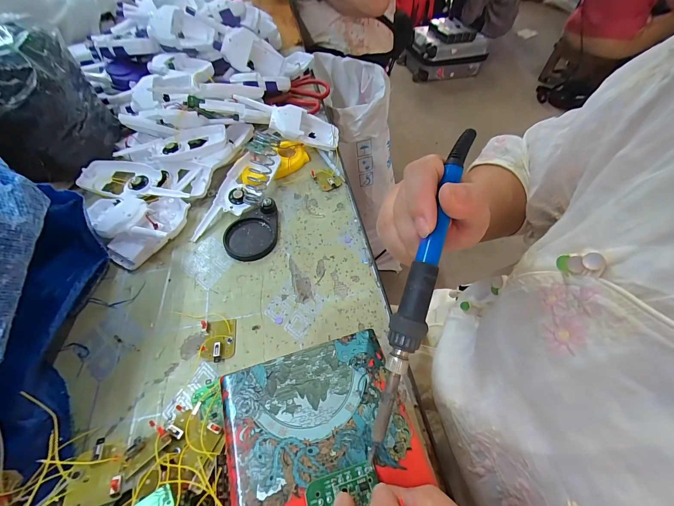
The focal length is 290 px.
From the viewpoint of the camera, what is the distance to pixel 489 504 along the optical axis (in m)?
0.256

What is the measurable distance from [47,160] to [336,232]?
1.312 ft

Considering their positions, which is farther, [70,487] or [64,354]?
[64,354]

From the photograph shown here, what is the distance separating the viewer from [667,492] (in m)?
0.137

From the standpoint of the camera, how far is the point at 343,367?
0.689 ft

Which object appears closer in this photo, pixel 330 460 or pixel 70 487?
pixel 330 460

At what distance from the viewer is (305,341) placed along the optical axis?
313mm

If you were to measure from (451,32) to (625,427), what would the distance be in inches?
93.81

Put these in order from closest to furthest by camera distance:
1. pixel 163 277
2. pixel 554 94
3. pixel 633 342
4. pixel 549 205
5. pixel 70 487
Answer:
pixel 633 342
pixel 70 487
pixel 549 205
pixel 163 277
pixel 554 94

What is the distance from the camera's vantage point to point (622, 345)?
0.508 feet

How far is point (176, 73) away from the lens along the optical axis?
487 millimetres

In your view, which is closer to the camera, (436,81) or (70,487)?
(70,487)

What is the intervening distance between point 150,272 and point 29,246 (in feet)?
0.476

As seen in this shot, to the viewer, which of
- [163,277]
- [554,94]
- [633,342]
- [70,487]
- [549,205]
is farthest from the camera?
[554,94]

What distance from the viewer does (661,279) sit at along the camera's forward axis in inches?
6.01

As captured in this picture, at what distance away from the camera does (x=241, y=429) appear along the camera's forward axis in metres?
0.189

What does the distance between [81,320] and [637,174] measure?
503 mm

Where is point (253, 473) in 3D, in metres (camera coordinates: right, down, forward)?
(-0.050, 0.132, 0.176)

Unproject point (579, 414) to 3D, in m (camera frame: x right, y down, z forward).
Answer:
(0.143, 0.096, 0.173)

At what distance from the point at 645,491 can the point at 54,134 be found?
0.639 m

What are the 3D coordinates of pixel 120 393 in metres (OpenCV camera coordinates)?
(-0.210, 0.136, 0.284)

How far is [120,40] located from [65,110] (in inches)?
8.08

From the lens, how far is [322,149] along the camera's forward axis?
18.65 inches
